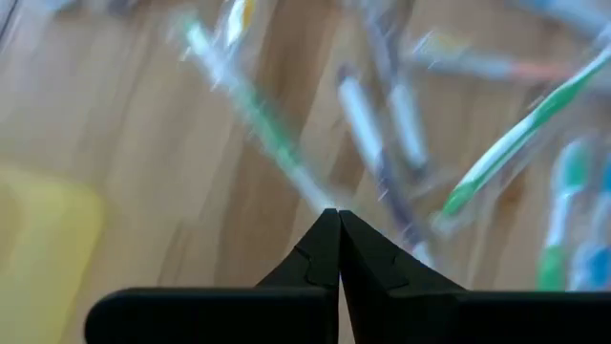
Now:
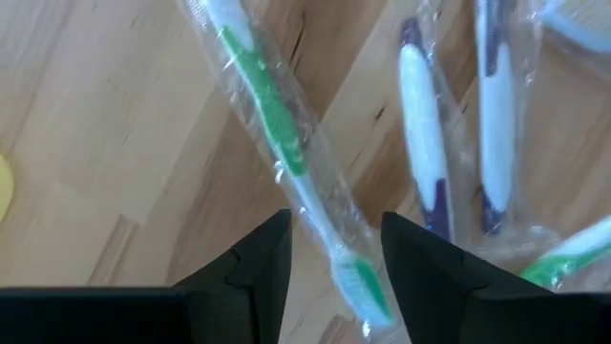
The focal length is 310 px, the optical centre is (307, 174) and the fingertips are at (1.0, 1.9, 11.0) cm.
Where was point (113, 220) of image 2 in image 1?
[174, 224]
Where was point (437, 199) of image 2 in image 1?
[384, 161]
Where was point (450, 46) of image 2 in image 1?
[369, 78]
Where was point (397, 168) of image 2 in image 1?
[353, 156]
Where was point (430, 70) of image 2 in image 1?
[360, 90]
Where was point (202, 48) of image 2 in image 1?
[223, 101]
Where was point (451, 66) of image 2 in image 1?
[372, 87]
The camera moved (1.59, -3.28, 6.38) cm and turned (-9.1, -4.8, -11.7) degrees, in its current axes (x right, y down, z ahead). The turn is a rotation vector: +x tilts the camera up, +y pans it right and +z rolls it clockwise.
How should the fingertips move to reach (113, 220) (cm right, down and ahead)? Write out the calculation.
Same point in image 1: (174, 224)
Lens distortion: small
Without the rotation = (174, 224) rotated by (9.1, 4.8, 11.7) degrees = (202, 150)
Parallax in x = 202 - 113 = 89 px
Pixels from centre = 202 - 307 = -105 px
Depth = (focal length * move right - pixels from centre * move ahead) / parallax = (310 * 1.59 - (-105) * 6.38) / 89 = (492.9 - (-669.9)) / 89 = 1162.8 / 89 = 13.1 cm
Right of the camera = (x - centre x) * depth / focal length = (113 - 307) * 13.1 / 310 = -8.2 cm
Down from the camera = (y - centre y) * depth / focal length = (220 - 174) * 13.1 / 310 = 1.9 cm
From the fingertips = (right, down, depth) - fingertips = (-8.2, 1.9, 13.1) - (1.0, 1.9, 11.0) = (-9.2, 0.0, 2.1) cm
Between the fingers? no
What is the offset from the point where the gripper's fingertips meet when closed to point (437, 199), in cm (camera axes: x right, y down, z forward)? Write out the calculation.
Same point in image 1: (384, 161)
Lens distortion: small
Without the rotation = (384, 161) rotated by (9.1, 4.8, 11.7) degrees = (420, 130)
Parallax in y = 130 - 199 = -69 px
Pixels from centre = 130 - 174 = -44 px
Depth = (focal length * move down - pixels from centre * move ahead) / parallax = (310 * (-3.28) - (-44) * 6.38) / (-69) = (-1016.8 - (-280.72)) / (-69) = -736.08 / (-69) = 10.7 cm
Right of the camera = (x - centre x) * depth / focal length = (437 - 307) * 10.7 / 310 = 4.5 cm
Down from the camera = (y - centre y) * depth / focal length = (199 - 174) * 10.7 / 310 = 0.9 cm
From the fingertips = (right, down, depth) - fingertips = (4.5, 0.9, 10.7) - (1.0, 1.9, 11.0) = (3.5, -1.0, -0.3) cm
Between the fingers? maybe
